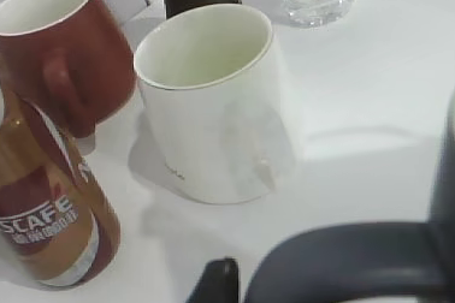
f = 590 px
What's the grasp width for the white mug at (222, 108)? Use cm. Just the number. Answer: 8.1
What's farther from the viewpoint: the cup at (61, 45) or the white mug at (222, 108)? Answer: cup
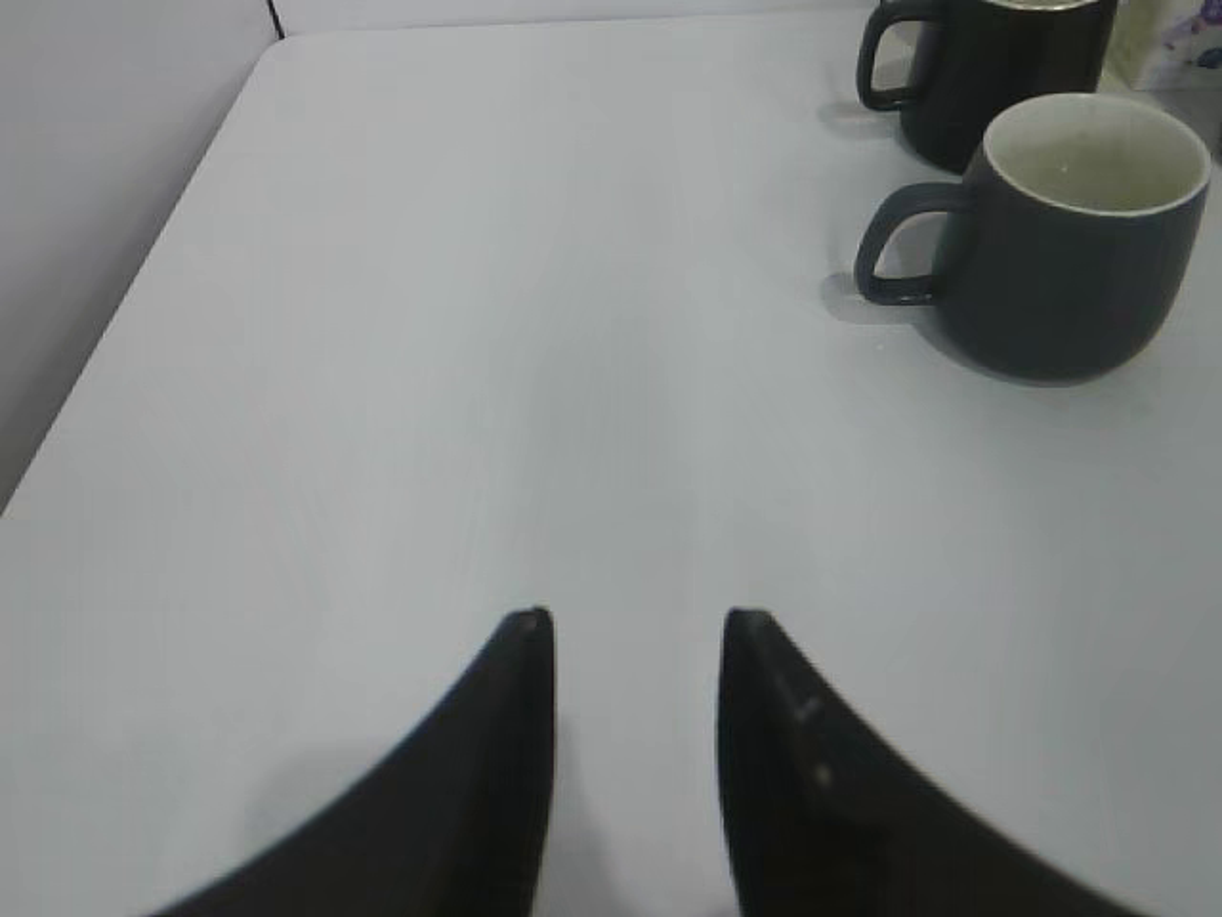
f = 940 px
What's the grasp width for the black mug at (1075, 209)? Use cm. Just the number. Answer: 8.8
